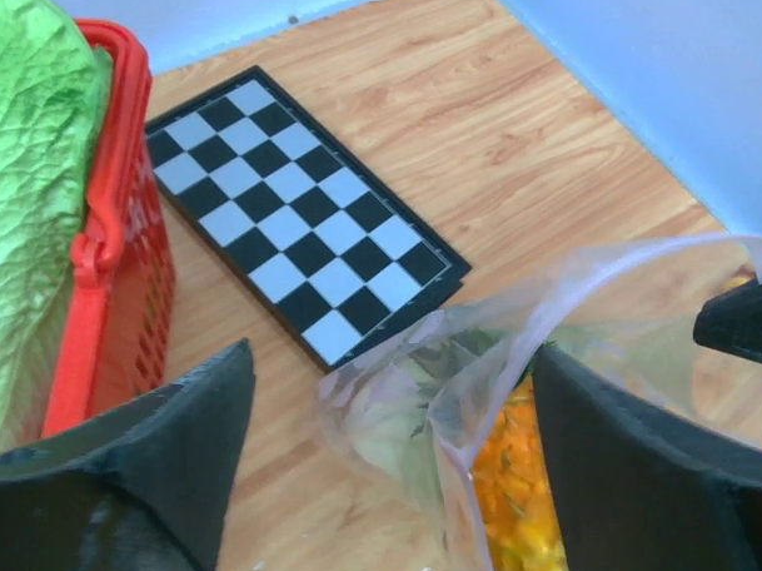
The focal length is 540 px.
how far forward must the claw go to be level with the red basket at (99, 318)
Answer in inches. About 2.2 in.
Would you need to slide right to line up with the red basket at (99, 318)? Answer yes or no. No
